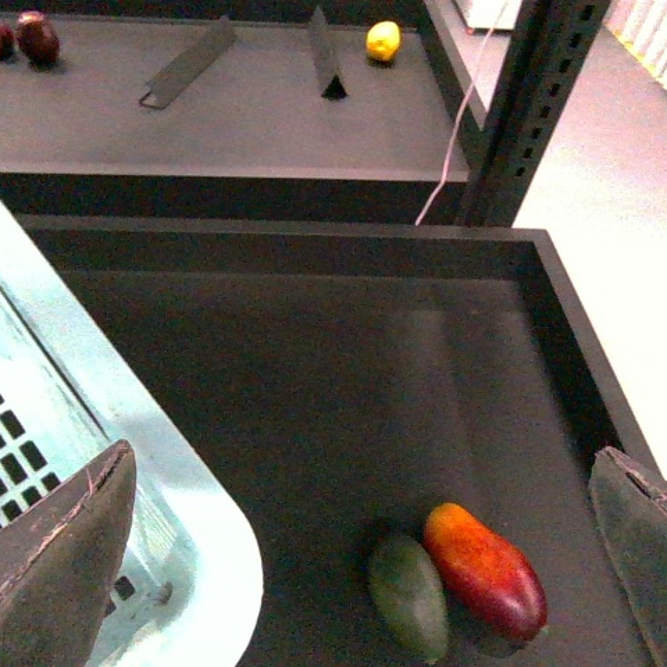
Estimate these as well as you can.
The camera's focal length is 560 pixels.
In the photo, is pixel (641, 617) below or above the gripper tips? below
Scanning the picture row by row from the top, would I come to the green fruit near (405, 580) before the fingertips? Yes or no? no
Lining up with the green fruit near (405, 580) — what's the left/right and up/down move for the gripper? 6.2 cm to the right, then 31.8 cm down
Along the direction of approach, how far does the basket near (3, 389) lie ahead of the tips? 23.7 cm
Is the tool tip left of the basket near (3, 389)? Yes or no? no
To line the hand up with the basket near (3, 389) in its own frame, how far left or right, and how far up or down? 22.7 cm to the left, then 15.1 cm down
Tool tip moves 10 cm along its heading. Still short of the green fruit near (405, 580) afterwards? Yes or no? yes
